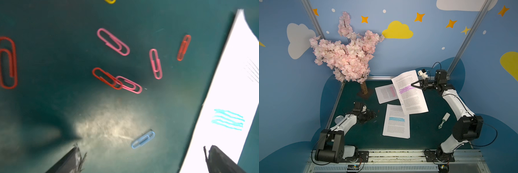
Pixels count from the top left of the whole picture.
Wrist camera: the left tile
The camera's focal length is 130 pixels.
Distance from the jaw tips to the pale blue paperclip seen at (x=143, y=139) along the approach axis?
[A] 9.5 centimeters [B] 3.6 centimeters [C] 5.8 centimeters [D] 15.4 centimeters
B
